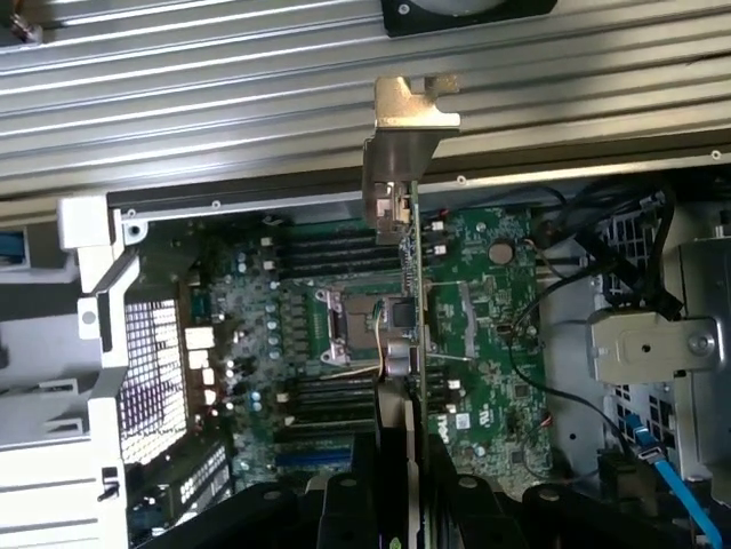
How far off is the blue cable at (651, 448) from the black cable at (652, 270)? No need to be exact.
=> The direct distance between the black cable at (652, 270) and the blue cable at (651, 448) works out to 12 cm.
